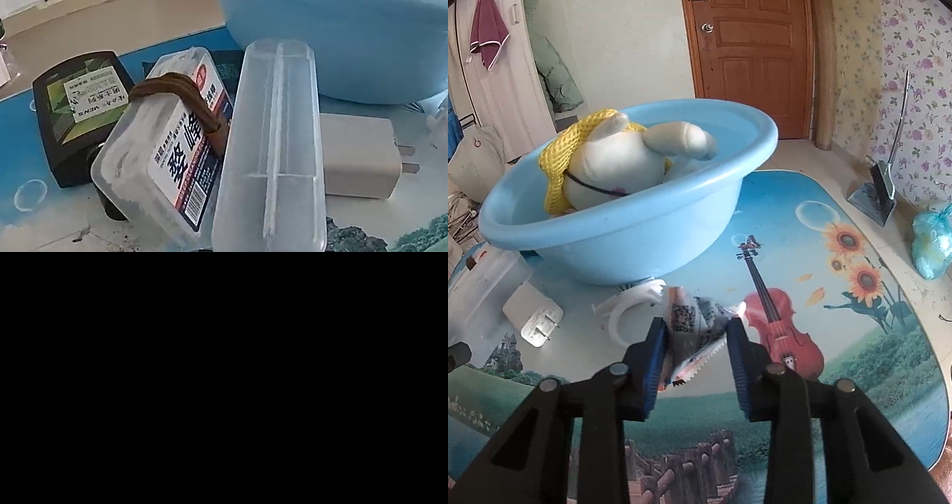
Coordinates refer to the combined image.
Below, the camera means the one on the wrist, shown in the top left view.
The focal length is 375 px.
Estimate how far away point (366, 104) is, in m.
0.23
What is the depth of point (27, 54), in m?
1.14
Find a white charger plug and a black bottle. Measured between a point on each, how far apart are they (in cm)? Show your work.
White charger plug: at (359, 157), depth ≈ 16.6 cm
Black bottle: at (83, 113), depth ≈ 17.8 cm
Offset across the image ≈ 14.0 cm
Depth offset = 17.8 - 16.6 = 1.2 cm
Distance = √(offset across the image² + depth offset²) = √(14.0² + 1.2²) = 14.1 cm
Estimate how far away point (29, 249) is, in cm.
14.8
